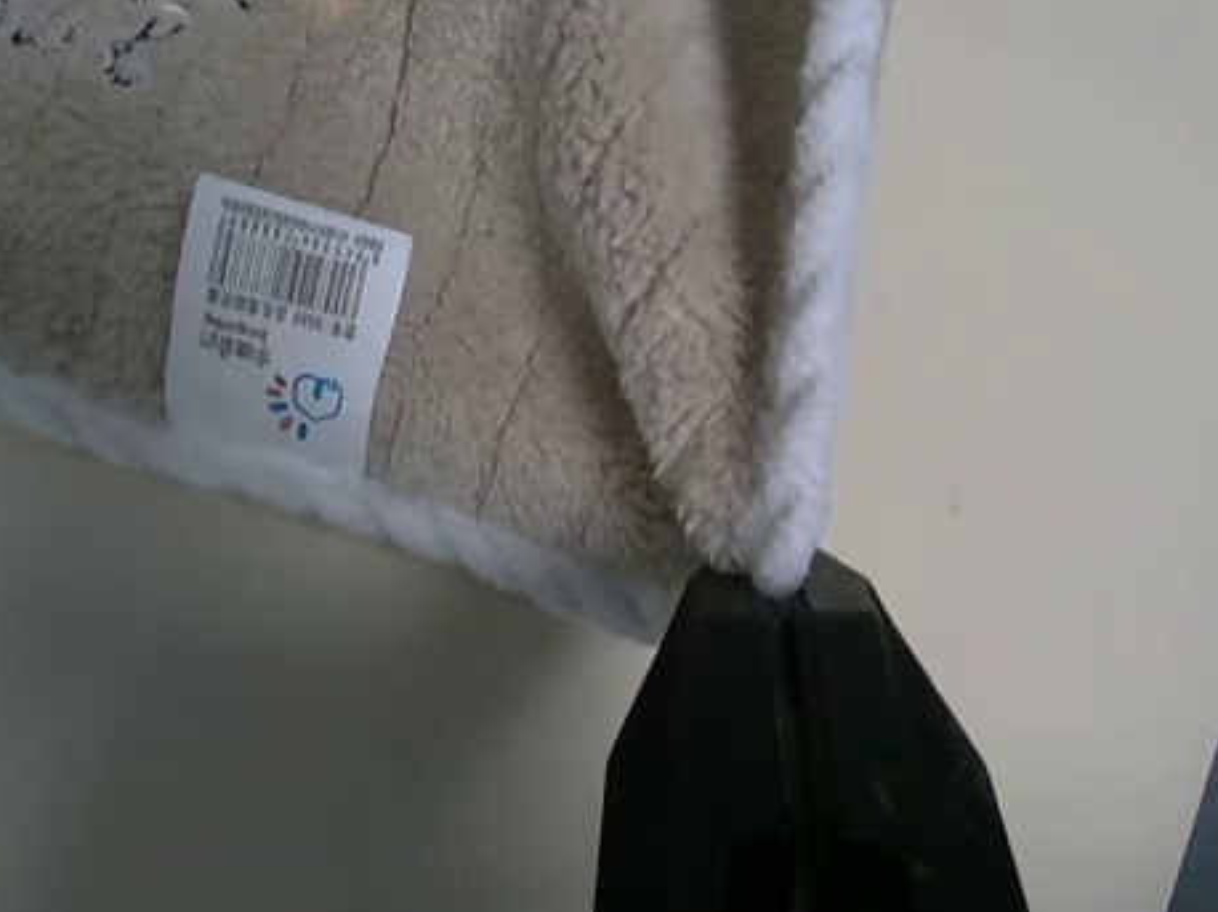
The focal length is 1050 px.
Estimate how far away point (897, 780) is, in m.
0.077
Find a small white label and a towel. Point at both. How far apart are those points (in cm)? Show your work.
Small white label: at (285, 304), depth ≈ 11.9 cm
Towel: at (570, 57), depth ≈ 12.2 cm
Offset across the image ≈ 4.4 cm
Depth offset = 12.2 − 11.9 = 0.3 cm
Total distance = √(offset across the image² + depth offset²) = √(4.4² + 0.3²) = 4.4 cm
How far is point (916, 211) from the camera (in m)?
0.170
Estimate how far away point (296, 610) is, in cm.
14.6
